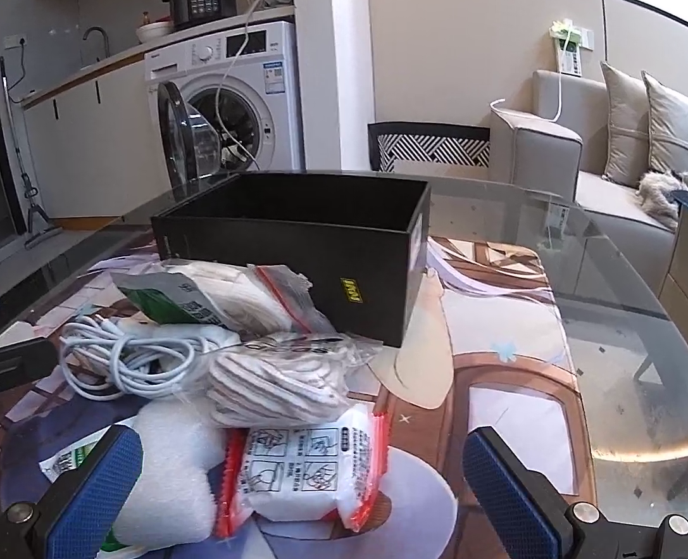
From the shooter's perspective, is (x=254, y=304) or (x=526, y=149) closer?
(x=254, y=304)

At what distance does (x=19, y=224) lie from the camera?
68.88 inches

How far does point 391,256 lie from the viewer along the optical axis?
0.208 m

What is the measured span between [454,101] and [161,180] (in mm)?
1331

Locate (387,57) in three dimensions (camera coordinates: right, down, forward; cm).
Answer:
(21.4, -98.2, 151.3)

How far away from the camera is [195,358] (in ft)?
0.550

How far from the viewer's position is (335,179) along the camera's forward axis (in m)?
0.316

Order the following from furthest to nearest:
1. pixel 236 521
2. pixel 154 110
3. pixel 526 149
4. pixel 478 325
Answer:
pixel 154 110 > pixel 526 149 > pixel 478 325 > pixel 236 521

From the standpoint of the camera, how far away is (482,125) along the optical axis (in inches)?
60.30

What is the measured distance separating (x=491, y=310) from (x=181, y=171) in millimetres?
1327

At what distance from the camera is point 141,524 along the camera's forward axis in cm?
9.6

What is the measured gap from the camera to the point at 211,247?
0.243m

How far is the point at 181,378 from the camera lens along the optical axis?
15.8 centimetres

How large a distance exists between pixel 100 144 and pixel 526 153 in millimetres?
1799

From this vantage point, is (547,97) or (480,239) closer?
(480,239)

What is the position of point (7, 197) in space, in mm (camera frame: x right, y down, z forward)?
(-2026, -585, 1678)

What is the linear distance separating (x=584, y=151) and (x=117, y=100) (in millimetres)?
1994

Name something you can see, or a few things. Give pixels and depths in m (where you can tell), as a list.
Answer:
- coiled white cable (130,350)
- open black box (304,252): 0.223 m
- red-edged white packet (307,467): 0.132 m
- round glass table (652,391)
